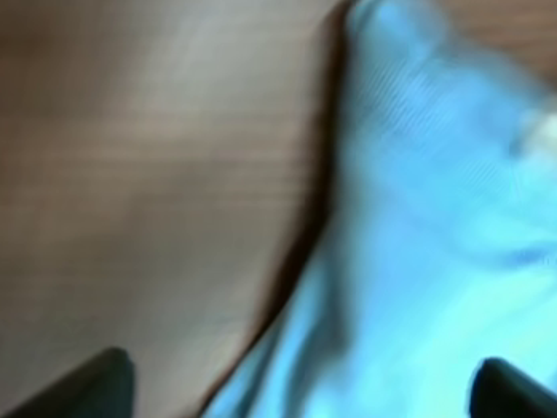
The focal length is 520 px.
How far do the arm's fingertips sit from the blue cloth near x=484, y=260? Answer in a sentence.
Right now, the blue cloth near x=484, y=260 is 11.9 cm from the gripper tips.
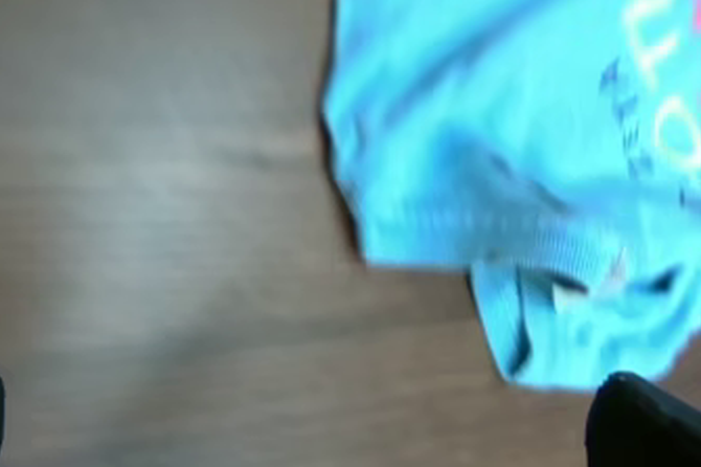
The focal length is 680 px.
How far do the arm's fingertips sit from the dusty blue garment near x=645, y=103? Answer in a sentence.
Right now, the dusty blue garment near x=645, y=103 is 27.2 cm from the gripper tips.
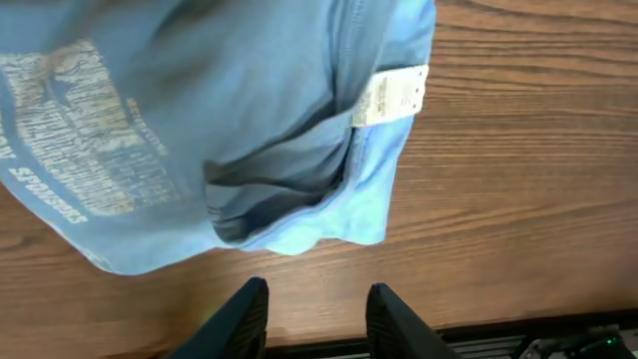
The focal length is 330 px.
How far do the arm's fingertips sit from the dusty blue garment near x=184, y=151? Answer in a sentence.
Right now, the dusty blue garment near x=184, y=151 is 10.8 cm from the gripper tips.
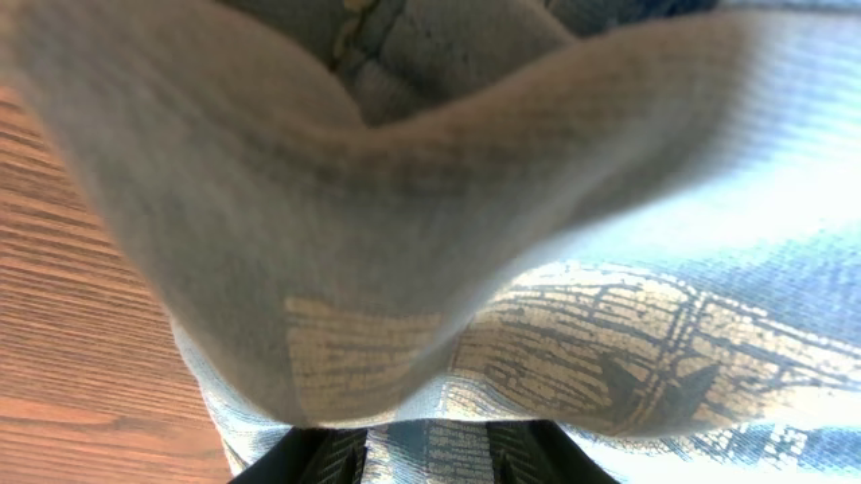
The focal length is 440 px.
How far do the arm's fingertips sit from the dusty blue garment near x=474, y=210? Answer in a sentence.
Right now, the dusty blue garment near x=474, y=210 is 4.7 cm from the gripper tips.
